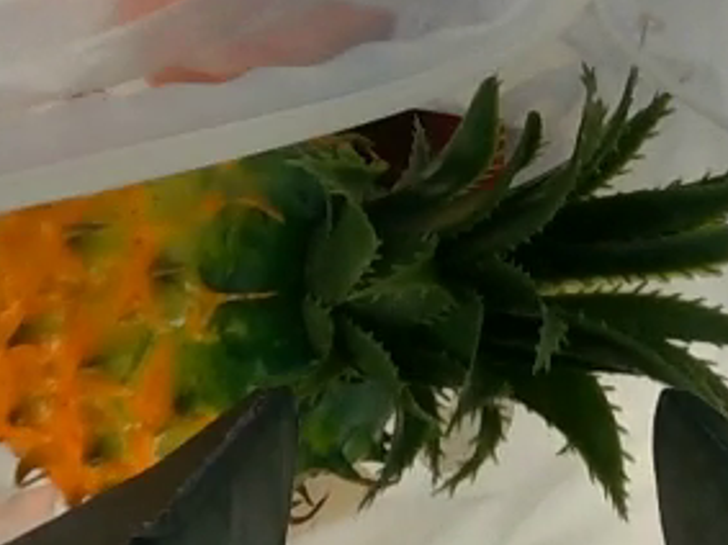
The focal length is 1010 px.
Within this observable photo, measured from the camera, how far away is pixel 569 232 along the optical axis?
7.93 inches

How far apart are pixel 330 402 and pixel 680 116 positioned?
14.1 cm

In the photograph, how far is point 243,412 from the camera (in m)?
0.14

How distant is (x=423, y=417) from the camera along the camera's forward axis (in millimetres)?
202

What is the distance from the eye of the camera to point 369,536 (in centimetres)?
36.1

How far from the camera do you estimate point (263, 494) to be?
12.9 cm

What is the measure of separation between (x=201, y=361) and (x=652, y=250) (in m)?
0.09

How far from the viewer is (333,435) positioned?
0.20 m

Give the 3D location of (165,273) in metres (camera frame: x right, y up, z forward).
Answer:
(-0.037, 0.000, 0.198)

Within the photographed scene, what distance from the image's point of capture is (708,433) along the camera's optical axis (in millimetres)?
118

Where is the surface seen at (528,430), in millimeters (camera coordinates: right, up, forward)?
(53, -51, 318)

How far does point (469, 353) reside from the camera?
0.635 feet

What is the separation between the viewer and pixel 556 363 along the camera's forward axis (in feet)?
0.64

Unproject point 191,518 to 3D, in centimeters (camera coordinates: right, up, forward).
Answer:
(-1.6, -2.4, 10.0)
